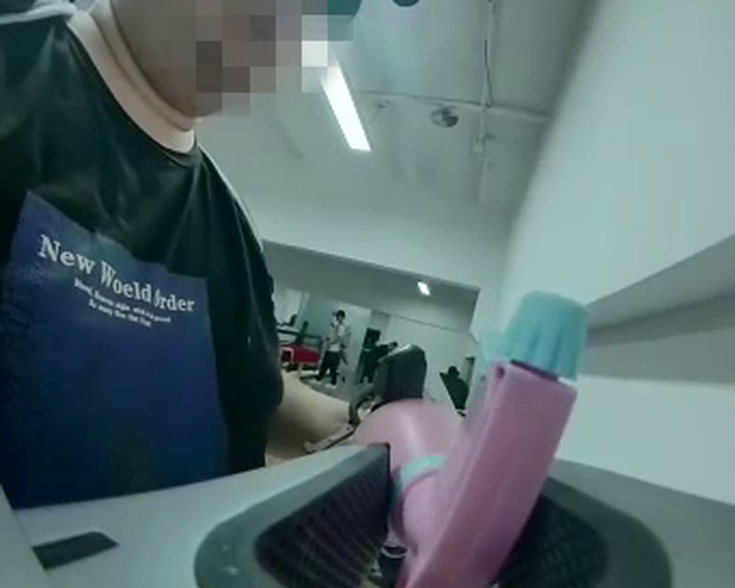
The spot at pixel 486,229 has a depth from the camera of eleven feet.
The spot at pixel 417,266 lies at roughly eleven feet from the camera.
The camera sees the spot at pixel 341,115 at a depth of seven feet.
